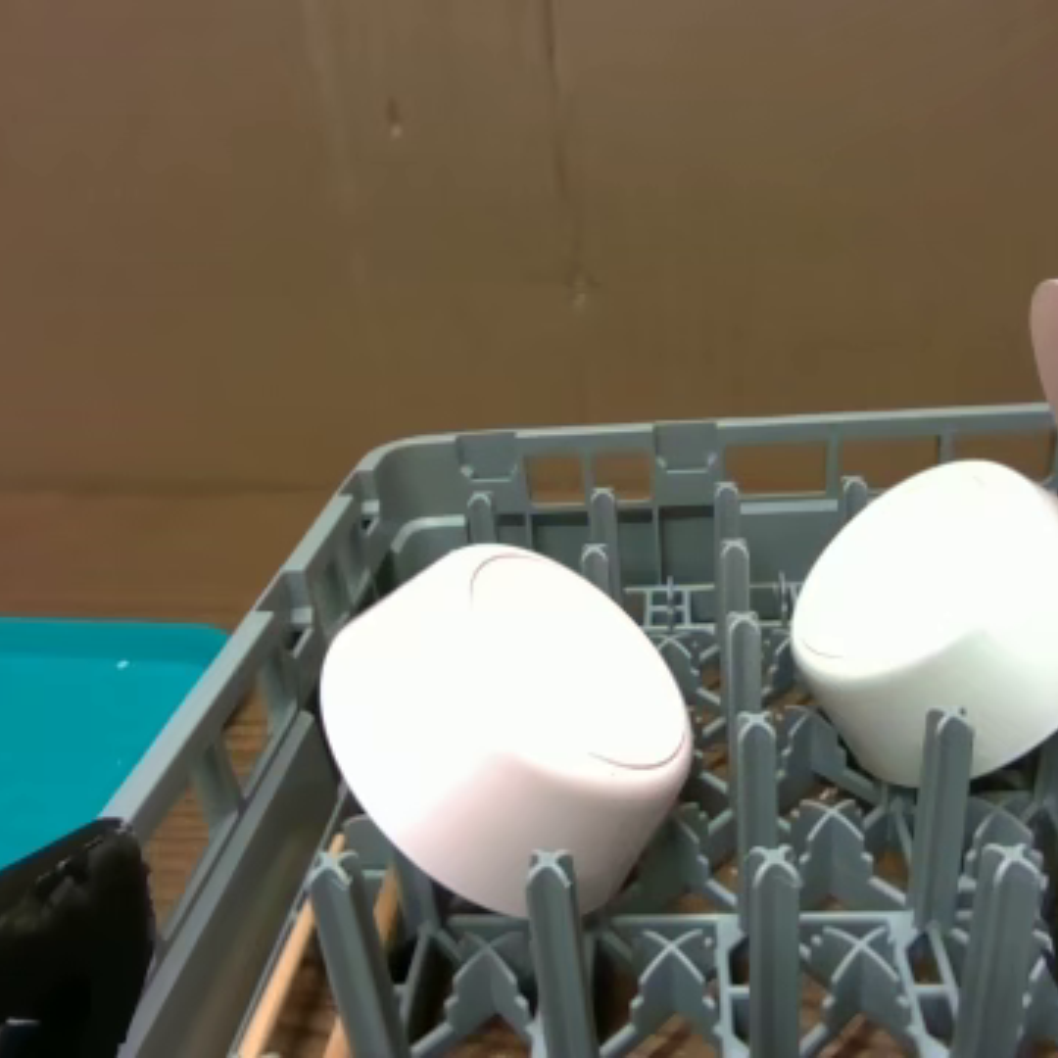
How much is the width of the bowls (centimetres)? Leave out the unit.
10.4
